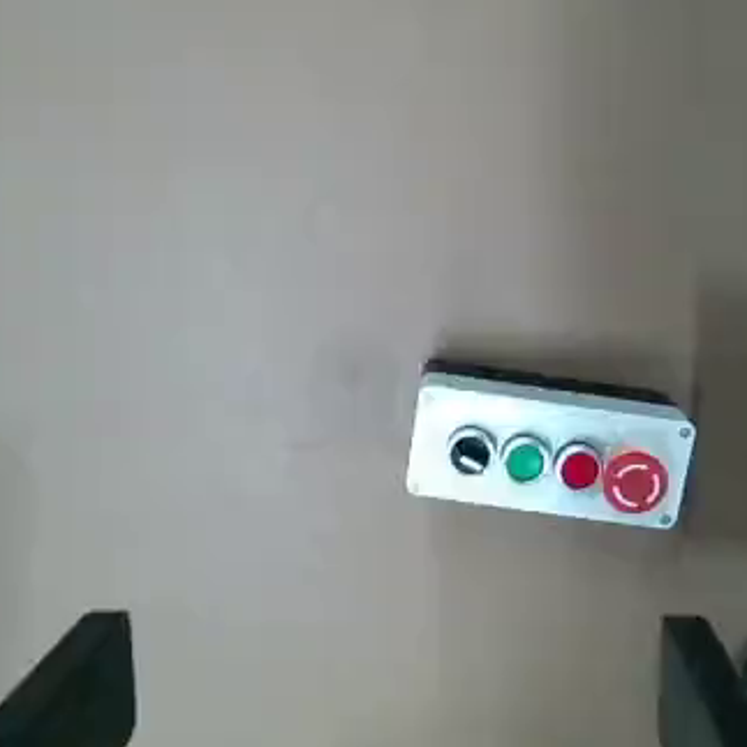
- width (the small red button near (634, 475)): 3.7cm
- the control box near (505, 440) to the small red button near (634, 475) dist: 8.0cm
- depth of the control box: 54.9cm
